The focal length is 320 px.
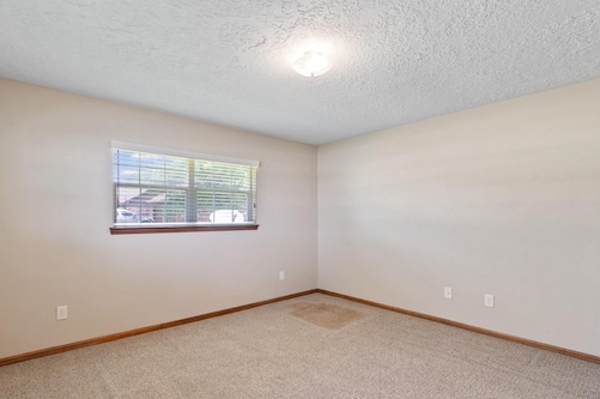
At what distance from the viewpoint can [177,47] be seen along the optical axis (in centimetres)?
210

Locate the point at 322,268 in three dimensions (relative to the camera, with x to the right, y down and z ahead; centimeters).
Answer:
(35, 108, 492)

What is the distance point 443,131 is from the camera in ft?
12.2

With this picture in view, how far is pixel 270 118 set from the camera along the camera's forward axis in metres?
3.63

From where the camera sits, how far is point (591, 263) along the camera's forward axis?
2.76 m

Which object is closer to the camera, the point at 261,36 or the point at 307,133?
the point at 261,36

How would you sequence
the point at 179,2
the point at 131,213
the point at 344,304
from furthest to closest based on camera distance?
the point at 344,304
the point at 131,213
the point at 179,2

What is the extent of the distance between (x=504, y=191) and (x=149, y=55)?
133 inches

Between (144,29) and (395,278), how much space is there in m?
3.65

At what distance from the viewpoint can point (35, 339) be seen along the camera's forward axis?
253 cm

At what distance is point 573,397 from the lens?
7.02 feet

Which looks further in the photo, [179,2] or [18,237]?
[18,237]

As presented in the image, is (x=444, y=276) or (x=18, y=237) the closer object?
(x=18, y=237)

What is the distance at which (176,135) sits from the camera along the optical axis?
3484 millimetres

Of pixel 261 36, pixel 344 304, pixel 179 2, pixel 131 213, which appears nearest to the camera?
pixel 179 2

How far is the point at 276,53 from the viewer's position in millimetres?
2205

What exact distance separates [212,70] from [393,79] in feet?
4.77

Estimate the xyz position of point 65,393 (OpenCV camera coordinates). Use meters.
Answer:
(-1.58, 1.30, 2.01)

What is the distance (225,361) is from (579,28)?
331 centimetres

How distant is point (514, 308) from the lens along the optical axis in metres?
3.13

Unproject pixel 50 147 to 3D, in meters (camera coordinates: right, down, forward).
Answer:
(-2.17, -0.45, 2.69)

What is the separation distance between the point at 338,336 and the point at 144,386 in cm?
179

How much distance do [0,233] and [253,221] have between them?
249 centimetres
